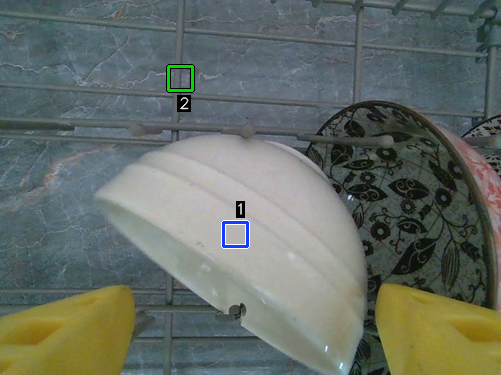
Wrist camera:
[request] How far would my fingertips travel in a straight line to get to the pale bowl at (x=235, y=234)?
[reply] 0.9 inches
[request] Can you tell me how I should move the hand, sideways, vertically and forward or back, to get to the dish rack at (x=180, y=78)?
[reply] 1.8 inches left, 1.9 inches up, 5.0 inches forward
